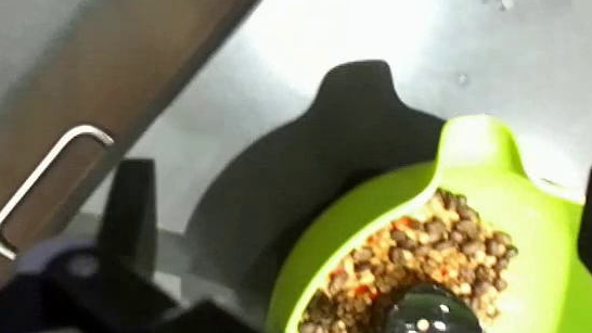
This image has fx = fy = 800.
> how far the point at (279, 13) from the point at (86, 186)
In centimeters, please. Just the number.
12.9
> Kindly provide the distance between the point at (308, 81) and the point at (369, 293). In centimeters, please. Just the number.
11.9
> does the point at (578, 17) sit further than 34 cm away from the lens
Yes or no?
yes
> Find the distance between the point at (578, 17) and the point at (440, 86). In centimeters, please. Just the number.
8.1
